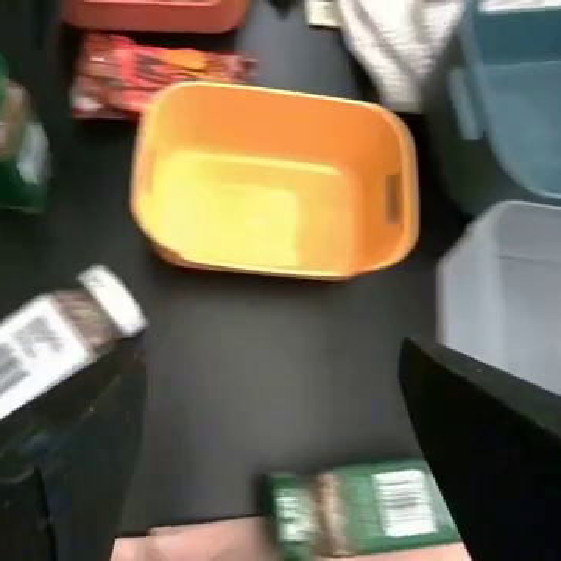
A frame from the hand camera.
Work out how the tool tip must move in its own frame to touch the red-orange packet seen at (159, 70).
2 inches to the left, 3 inches up and 11 inches forward to reach the red-orange packet seen at (159, 70).
Check the distance from my fingertips to the green packet seen at (362, 502).
Estimated at 7 inches.
